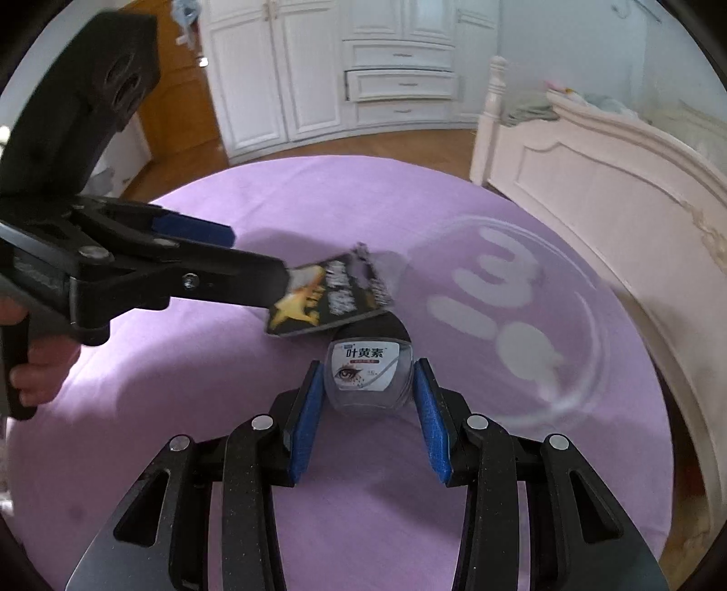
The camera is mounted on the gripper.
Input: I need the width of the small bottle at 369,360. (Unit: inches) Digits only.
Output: 1.5
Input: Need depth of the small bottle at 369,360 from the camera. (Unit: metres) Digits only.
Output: 0.118
